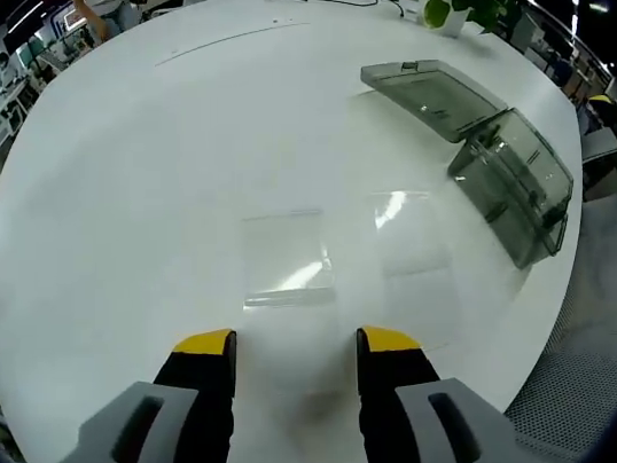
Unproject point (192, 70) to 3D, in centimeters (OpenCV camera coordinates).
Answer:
(-14.8, -20.9, 23.4)

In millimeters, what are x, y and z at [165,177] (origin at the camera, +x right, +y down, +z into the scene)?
(-111, -42, 161)

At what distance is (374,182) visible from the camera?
168mm

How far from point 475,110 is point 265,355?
292 mm

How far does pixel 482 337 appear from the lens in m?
0.123

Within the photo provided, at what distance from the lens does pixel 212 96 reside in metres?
0.206

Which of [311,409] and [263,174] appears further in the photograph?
[263,174]

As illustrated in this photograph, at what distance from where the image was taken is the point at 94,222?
5.53 inches

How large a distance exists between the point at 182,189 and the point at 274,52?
0.777ft

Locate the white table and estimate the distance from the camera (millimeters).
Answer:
(153, 180), 159 millimeters

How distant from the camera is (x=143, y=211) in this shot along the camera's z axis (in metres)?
0.148

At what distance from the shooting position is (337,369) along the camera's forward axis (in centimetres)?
11.6

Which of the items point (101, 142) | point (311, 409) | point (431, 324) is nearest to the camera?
point (311, 409)

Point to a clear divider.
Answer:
[287, 261]

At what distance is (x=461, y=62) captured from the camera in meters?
0.320

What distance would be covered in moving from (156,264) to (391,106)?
0.249 m

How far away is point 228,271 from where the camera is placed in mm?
135

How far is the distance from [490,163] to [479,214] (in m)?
0.048

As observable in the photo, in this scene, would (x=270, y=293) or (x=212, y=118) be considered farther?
(x=212, y=118)
